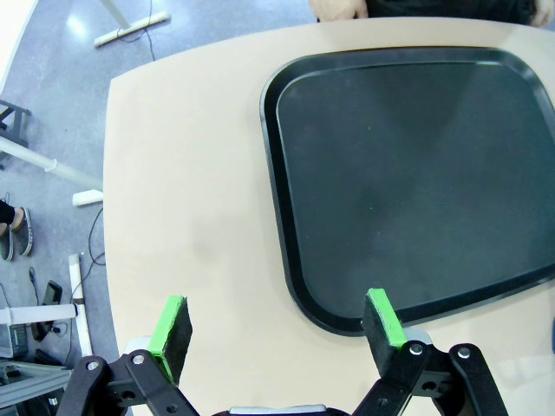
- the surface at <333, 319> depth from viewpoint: 25.1 centimeters
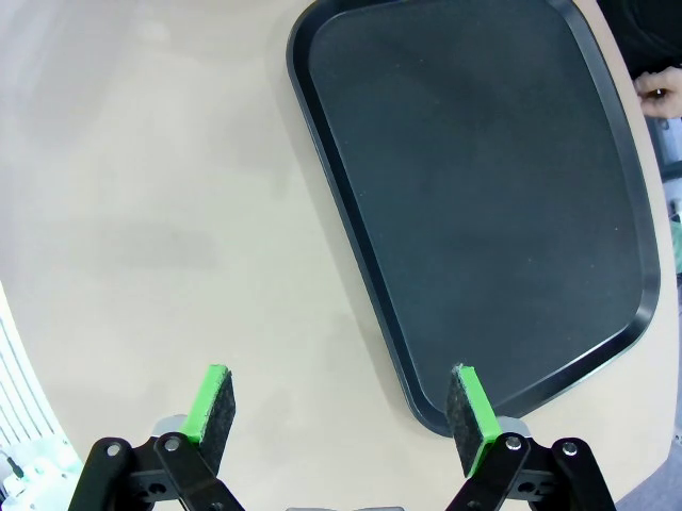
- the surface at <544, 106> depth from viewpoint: 25.6 centimeters
